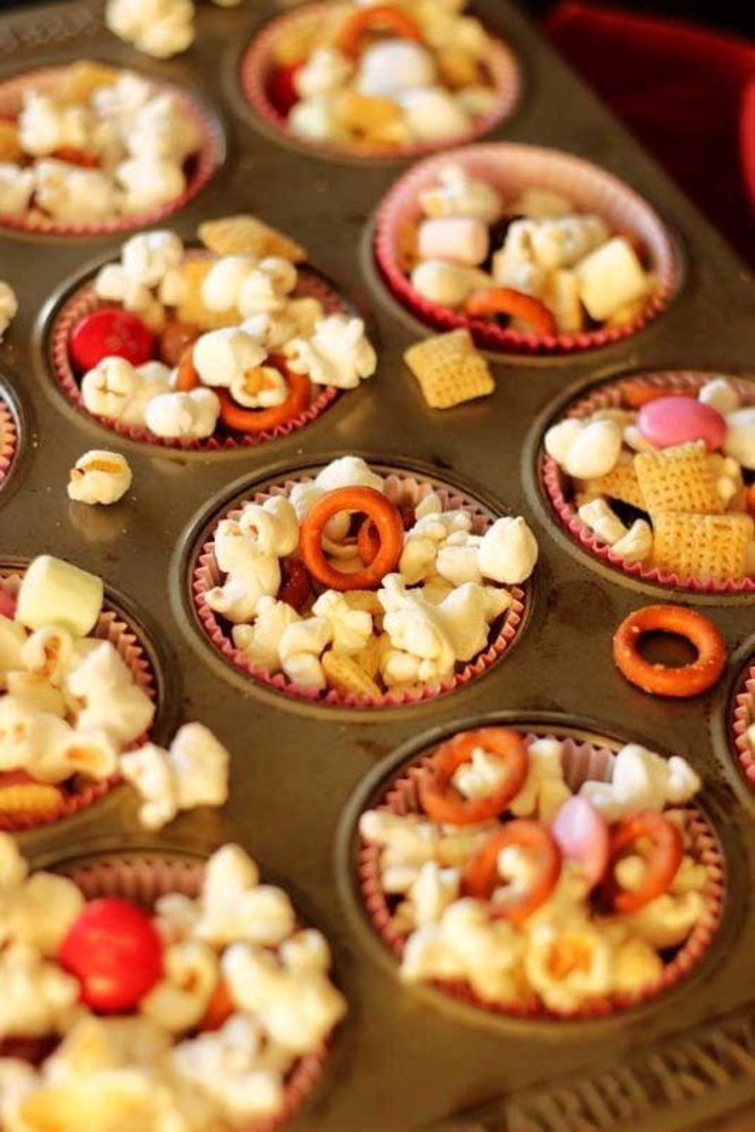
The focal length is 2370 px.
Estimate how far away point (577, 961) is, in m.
0.281
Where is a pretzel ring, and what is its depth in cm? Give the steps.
Location: (236, 409)
Edges: (176, 382), (304, 408)
Span in pixels = √((304 - 176)² + (408 - 382)²) = 131 px
Actual span ≈ 1.9 cm
Depth = focal length · actual span / span in pixels = 2370 · 1.9 / 131 = 34.4 cm
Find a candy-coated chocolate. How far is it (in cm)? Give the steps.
Location: (113, 954)
Edges: (108, 897), (118, 1011)
Span in pixels = √((118 - 108)² + (1011 - 897)²) = 114 px
Actual span ≈ 1.3 cm
Depth = focal length · actual span / span in pixels = 2370 · 1.3 / 114 = 27.0 cm
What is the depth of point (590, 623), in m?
0.326
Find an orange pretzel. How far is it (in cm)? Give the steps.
Location: (659, 671)
Edges: (614, 638), (726, 662)
Span in pixels = √((726 - 614)² + (662 - 638)²) = 115 px
Actual span ≈ 1.5 cm
Depth = focal length · actual span / span in pixels = 2370 · 1.5 / 115 = 30.9 cm
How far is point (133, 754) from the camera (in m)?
0.297
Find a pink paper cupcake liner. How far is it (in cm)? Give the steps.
Location: (576, 776)
Edges: (358, 861), (720, 914)
Span in pixels = √((720 - 358)² + (914 - 861)²) = 366 px
Actual span ≈ 4.6 cm
Depth = focal length · actual span / span in pixels = 2370 · 4.6 / 366 = 29.8 cm
